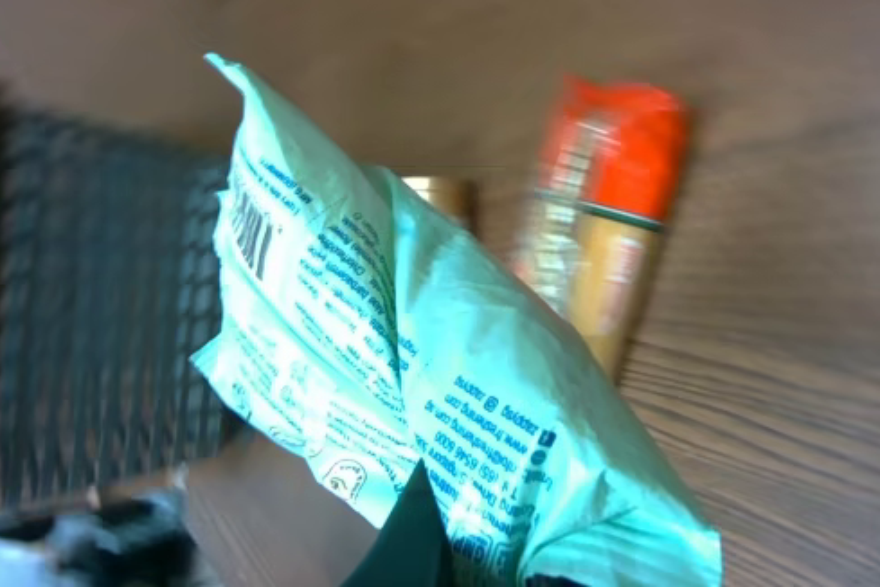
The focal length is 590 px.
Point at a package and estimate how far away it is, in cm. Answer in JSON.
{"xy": [610, 162], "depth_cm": 28.0}
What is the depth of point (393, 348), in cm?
8.9
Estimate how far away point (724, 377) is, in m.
0.274
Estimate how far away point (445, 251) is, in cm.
9.8
